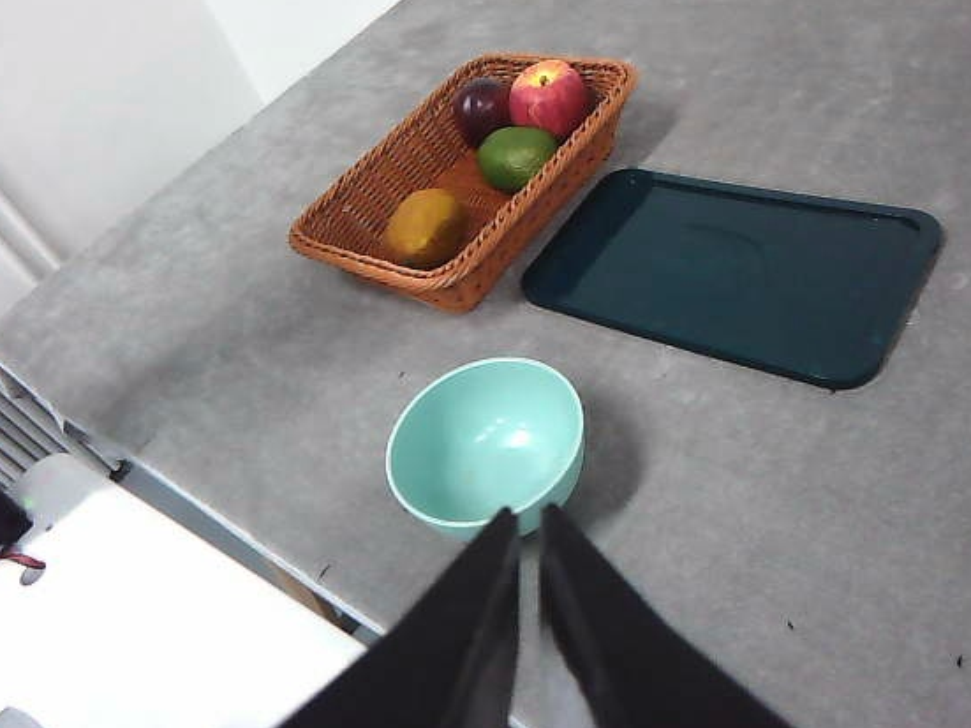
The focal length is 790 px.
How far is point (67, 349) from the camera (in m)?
0.73
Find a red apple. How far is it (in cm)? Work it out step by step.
Pixel: (548, 92)
Opposite edges: (514, 84), (587, 108)
Apparent size = sqrt((587 - 514)^2 + (108 - 84)^2) = 77 px
True size: about 6.7 cm
Distance = focal length * true size / apparent size = 790 * 6.7 / 77 = 68.7 cm
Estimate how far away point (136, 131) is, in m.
1.54
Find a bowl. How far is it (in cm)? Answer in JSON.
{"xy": [489, 439], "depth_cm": 49.7}
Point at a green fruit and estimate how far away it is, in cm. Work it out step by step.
Pixel: (513, 154)
Opposite edges: (489, 180), (535, 129)
Apparent size = sqrt((535 - 489)^2 + (180 - 129)^2) = 69 px
True size: about 5.7 cm
Distance = focal length * true size / apparent size = 790 * 5.7 / 69 = 65.3 cm
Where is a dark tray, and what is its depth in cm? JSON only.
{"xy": [783, 282], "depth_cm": 54.3}
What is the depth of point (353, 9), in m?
1.33
